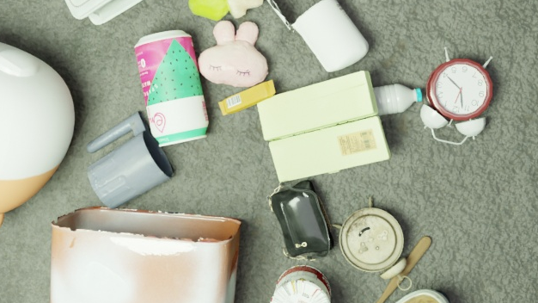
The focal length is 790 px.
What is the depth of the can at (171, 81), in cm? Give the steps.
Opposite edges: (160, 32), (181, 143)
Actual span ~ 17.2 cm
Span in pixels = sqrt((181 - 160)**2 + (143 - 32)**2) = 113 px
Distance = focal length * actual span / span in pixels = 790 * 17.2 / 113 = 120.2 cm
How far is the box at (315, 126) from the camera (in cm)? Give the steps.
Opposite edges: (264, 139), (378, 109)
Actual span ~ 17.5 cm
Span in pixels = sqrt((378 - 264)**2 + (139 - 109)**2) = 118 px
Distance = focal length * actual span / span in pixels = 790 * 17.5 / 118 = 117.2 cm
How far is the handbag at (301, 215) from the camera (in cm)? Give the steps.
Opposite edges: (290, 184), (314, 258)
Actual span ~ 11.8 cm
Span in pixels = sqrt((314 - 290)**2 + (258 - 184)**2) = 78 px
Distance = focal length * actual span / span in pixels = 790 * 11.8 / 78 = 119.5 cm
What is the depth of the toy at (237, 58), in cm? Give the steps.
Opposite edges: (198, 60), (267, 60)
Actual span ~ 10.7 cm
Span in pixels = 267 - 198 = 69 px
Distance = focal length * actual span / span in pixels = 790 * 10.7 / 69 = 122.5 cm
